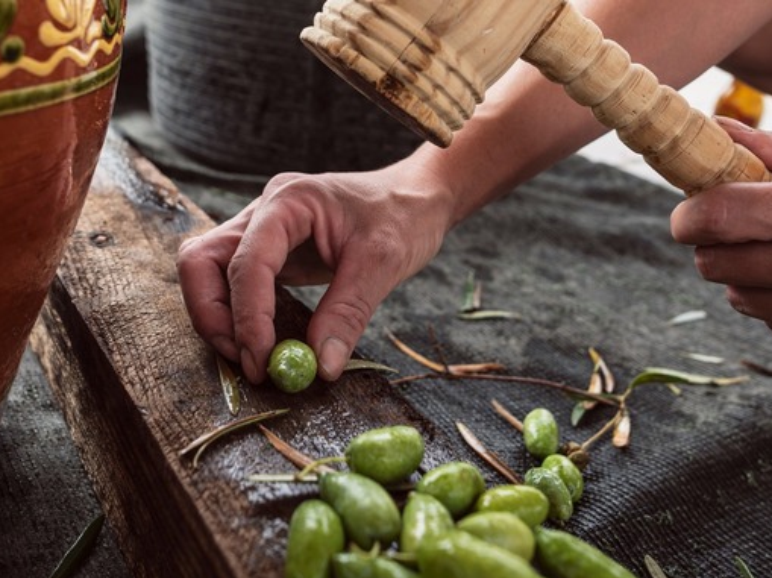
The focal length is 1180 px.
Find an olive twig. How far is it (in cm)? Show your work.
Position in the image: (517, 378)
Edge pixels: (390, 381), (618, 396)
Apparent size = √((618 − 390)² + (396 − 381)²) = 228 px
True size ≈ 8.4 cm
Distance = focal length × true size / apparent size = 1180 × 8.4 / 228 = 43.5 cm
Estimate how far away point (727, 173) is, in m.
0.319
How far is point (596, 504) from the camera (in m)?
0.381
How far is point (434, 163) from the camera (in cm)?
39.6
